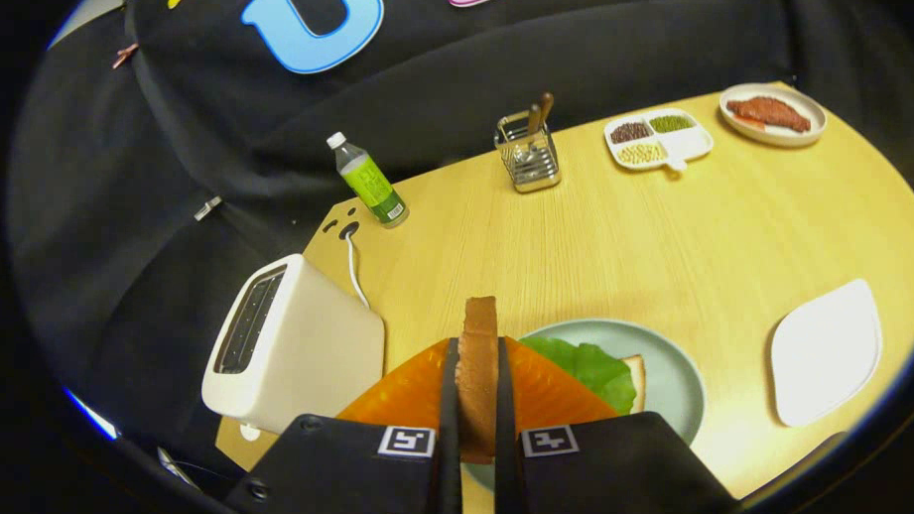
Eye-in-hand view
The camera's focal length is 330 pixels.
Query: What's the as-the-crow-flies distance from the metal utensil holder near x=527, y=152 to the white toaster near x=291, y=345? Round it.
Result: 40 centimetres.
Query: Now determine: the white toaster or the metal utensil holder, which is farther from the camera?
Result: The metal utensil holder.
Query: Quick check: width of the metal utensil holder? Round it.
Result: 8 centimetres.
Query: Roughly how far is the green-labelled bottle near x=370, y=183 from the pale green plate near x=673, y=381 in the actual scene? Round it.
Result: 52 centimetres.
Query: which is deeper the pale green plate or the green-labelled bottle
Result: The green-labelled bottle.
